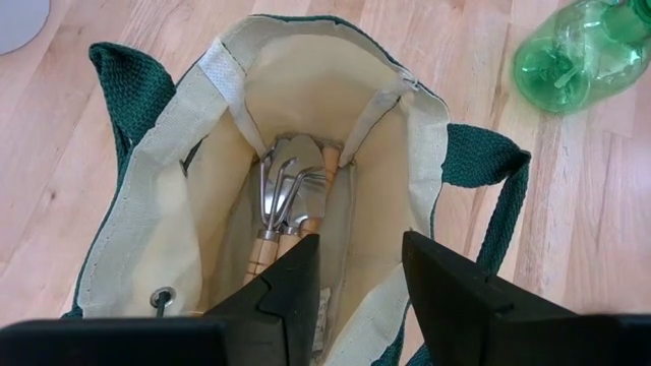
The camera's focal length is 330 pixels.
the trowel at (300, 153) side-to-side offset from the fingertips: left: 31 mm
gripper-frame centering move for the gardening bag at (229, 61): left: 51 mm, up: 58 mm
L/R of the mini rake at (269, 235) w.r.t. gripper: left
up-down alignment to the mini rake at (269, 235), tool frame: down: 53 mm
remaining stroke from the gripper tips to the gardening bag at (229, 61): 48 mm
